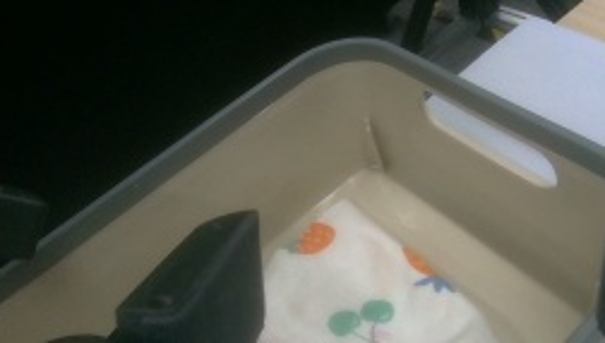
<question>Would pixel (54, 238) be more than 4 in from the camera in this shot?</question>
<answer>Yes.</answer>
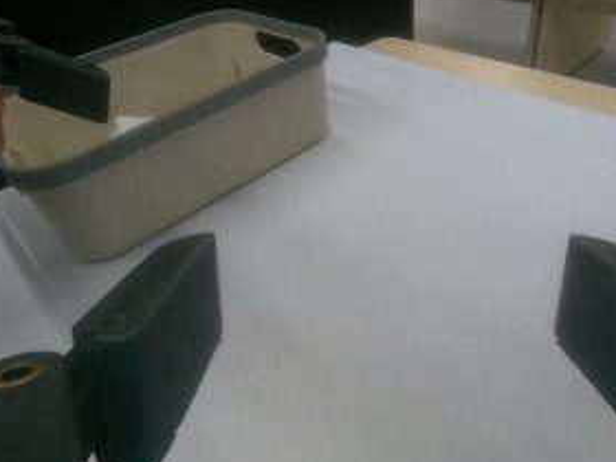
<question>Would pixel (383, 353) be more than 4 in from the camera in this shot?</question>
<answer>Yes.</answer>
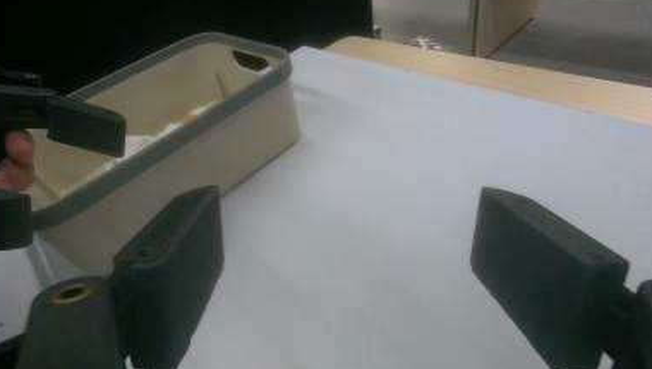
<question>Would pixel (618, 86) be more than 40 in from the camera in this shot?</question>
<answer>No.</answer>
